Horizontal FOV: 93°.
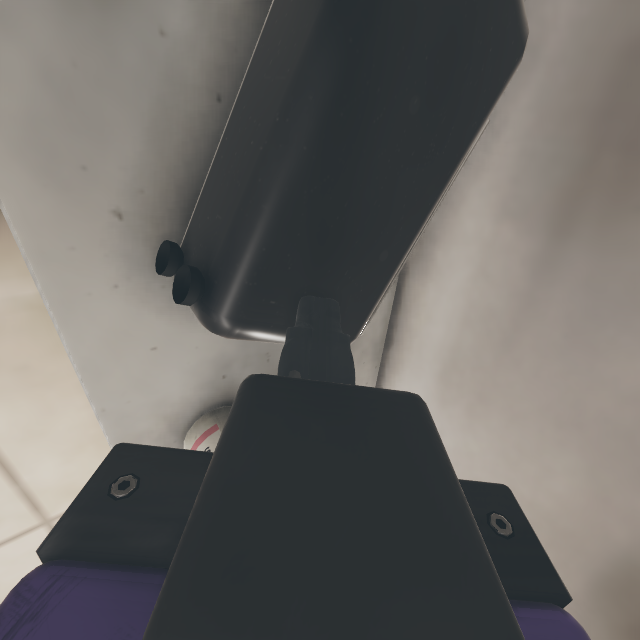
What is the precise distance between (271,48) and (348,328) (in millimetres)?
173

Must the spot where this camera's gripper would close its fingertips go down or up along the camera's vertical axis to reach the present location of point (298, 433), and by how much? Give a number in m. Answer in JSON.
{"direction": "down", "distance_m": 0.020}

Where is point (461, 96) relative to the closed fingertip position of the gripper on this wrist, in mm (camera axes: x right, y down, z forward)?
(85, -128, 12)

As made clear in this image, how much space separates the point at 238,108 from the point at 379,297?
0.155m

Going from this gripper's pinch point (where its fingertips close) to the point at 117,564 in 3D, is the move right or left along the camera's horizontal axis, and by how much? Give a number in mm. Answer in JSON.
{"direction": "left", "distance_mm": 28}

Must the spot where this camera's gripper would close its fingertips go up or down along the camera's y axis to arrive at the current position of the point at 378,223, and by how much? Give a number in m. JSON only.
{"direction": "up", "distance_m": 0.057}

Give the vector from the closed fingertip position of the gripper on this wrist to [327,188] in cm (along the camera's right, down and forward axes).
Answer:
(0.5, -6.3, -1.1)

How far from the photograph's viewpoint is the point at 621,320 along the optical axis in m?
0.240

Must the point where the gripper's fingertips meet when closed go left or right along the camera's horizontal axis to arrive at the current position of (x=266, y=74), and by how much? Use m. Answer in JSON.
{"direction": "left", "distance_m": 0.026}

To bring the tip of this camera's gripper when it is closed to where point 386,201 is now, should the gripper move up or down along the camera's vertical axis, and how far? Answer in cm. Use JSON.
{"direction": "up", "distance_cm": 6.9}

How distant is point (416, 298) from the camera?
399 millimetres

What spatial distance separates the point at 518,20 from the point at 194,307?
0.252 metres

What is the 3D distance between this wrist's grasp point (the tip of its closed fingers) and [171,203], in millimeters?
130

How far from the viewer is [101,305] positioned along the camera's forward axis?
20.9cm

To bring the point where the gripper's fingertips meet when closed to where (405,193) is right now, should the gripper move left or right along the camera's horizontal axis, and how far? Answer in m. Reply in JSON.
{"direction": "right", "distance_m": 0.056}

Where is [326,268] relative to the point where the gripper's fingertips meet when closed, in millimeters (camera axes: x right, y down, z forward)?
(5, -27, 19)

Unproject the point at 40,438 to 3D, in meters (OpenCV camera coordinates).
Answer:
(-0.918, 0.389, 0.995)

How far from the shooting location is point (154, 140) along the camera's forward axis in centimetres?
18.5

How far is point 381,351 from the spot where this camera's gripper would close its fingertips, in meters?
0.307

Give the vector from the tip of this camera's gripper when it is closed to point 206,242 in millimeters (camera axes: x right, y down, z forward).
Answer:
(-63, -39, 3)
